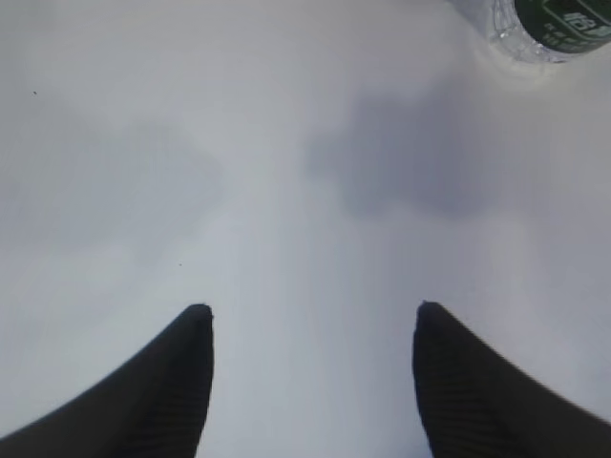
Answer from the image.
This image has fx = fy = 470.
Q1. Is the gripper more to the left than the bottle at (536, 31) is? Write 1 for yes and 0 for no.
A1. 1

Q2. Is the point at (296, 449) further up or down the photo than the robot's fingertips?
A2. down

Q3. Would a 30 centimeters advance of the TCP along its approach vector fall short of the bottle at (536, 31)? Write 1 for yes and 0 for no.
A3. 0

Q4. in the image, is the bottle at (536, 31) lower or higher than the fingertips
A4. higher

